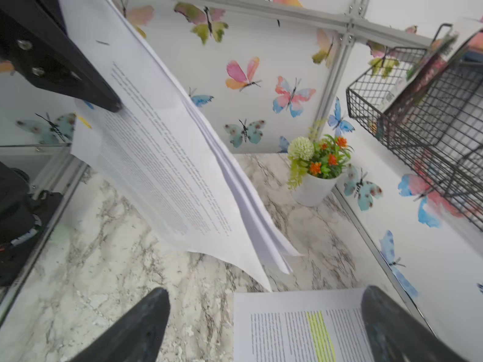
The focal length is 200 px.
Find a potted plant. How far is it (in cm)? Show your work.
Pixel: (320, 159)
Opposite edges: (319, 140), (319, 202)
Span in the image = 202 - 140 = 62 px
Actual span ≈ 15.0 cm
Depth = focal length · actual span / span in the image = 200 · 15.0 / 62 = 48.4 cm
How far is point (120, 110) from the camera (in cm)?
15.3
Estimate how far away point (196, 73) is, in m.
0.59
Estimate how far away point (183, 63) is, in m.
0.57
